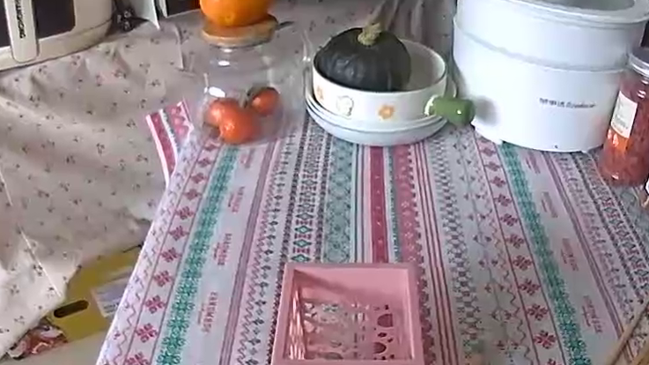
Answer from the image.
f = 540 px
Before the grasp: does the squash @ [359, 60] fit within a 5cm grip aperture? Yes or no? no
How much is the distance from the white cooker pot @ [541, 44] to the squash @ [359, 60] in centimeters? around 19.3cm
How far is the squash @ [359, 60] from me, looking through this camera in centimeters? around 56.3cm
